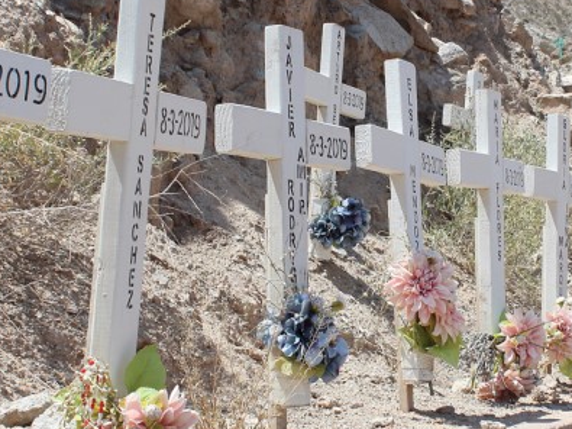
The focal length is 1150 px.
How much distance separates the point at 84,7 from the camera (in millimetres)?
7893

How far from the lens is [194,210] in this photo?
6765 mm

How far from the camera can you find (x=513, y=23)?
15173 mm

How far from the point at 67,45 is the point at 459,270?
10.8 ft

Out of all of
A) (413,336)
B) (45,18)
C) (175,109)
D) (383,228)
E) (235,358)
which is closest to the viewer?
(175,109)

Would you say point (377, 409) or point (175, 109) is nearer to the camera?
point (175, 109)

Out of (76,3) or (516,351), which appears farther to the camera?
(76,3)

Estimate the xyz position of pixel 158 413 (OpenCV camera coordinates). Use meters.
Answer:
(-0.29, 0.47, 2.79)

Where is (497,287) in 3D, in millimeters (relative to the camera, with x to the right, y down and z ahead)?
(957, 333, 5182)

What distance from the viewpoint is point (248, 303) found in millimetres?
6027

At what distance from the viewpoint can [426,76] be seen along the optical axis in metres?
11.1

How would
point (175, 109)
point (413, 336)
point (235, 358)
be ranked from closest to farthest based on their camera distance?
point (175, 109) < point (413, 336) < point (235, 358)

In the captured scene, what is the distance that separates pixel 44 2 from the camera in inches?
275

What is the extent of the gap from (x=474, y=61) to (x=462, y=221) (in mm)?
3574

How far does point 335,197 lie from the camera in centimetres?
753

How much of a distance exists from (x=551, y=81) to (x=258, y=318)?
8.90 m

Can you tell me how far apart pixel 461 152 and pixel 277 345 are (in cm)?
170

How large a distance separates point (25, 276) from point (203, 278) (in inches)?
46.4

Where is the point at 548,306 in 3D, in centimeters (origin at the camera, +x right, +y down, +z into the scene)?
(128, 45, 559)

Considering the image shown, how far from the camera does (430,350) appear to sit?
4.32 m

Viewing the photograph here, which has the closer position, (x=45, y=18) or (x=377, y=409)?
(x=377, y=409)

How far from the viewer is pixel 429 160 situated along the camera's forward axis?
16.1 feet

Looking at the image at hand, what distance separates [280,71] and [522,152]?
6.37 m
